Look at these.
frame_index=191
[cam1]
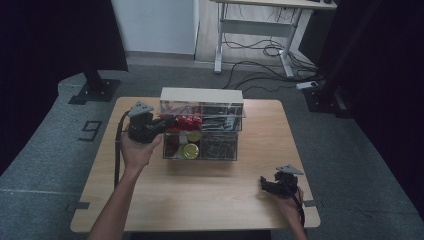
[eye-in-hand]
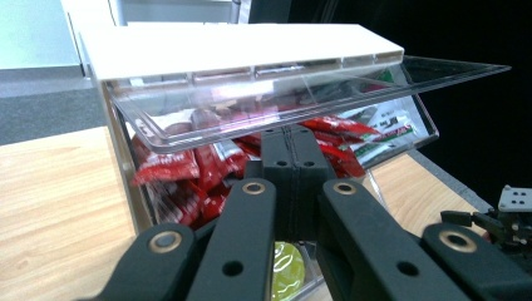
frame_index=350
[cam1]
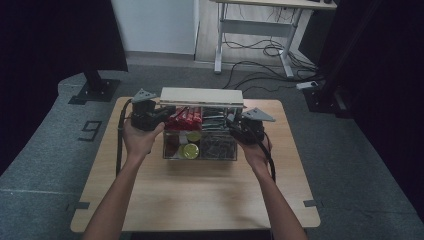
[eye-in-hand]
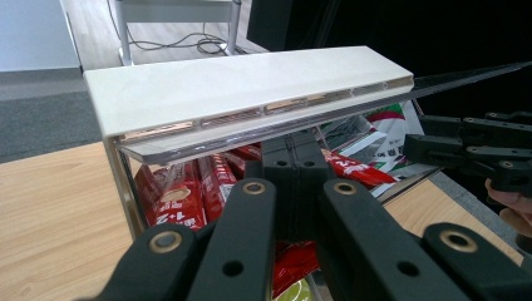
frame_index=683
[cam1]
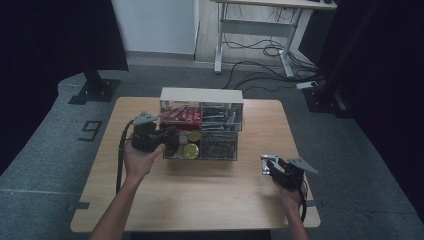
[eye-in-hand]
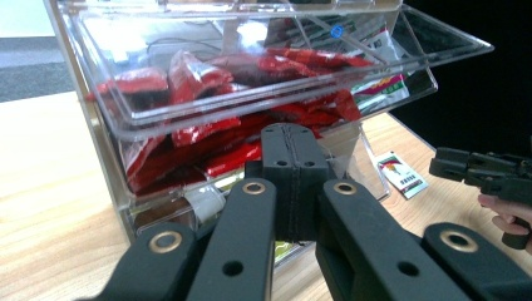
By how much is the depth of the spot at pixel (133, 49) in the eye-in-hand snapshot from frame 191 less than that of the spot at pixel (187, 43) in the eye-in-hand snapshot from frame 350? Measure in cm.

197.0 cm

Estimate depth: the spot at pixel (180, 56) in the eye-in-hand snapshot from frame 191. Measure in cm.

16.5 cm

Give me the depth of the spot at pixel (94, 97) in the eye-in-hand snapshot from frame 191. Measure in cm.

143.6 cm

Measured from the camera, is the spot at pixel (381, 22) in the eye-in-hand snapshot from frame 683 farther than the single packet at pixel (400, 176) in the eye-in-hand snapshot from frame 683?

no

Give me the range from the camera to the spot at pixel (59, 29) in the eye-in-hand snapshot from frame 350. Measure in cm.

136.0 cm

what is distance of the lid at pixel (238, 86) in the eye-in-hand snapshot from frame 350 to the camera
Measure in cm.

18.3 cm

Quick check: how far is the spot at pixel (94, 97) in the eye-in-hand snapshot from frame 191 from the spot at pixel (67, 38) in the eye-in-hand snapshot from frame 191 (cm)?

33.3 cm

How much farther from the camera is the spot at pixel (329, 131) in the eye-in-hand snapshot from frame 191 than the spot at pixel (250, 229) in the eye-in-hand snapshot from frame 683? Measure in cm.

10.5 cm

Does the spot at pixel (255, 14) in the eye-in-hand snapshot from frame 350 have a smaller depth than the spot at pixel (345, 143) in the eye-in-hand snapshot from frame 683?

no

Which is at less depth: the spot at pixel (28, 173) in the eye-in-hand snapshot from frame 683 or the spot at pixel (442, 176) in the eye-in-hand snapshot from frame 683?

the spot at pixel (28, 173) in the eye-in-hand snapshot from frame 683

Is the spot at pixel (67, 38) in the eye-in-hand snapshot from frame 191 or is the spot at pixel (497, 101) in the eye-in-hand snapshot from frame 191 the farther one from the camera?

the spot at pixel (67, 38) in the eye-in-hand snapshot from frame 191

